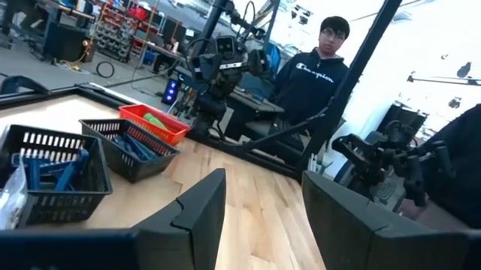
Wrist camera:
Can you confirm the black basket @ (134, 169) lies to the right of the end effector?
nope
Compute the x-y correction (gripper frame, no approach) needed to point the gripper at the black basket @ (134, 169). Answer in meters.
left: 0.224; down: 0.165
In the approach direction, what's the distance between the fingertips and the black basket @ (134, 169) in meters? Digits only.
0.328
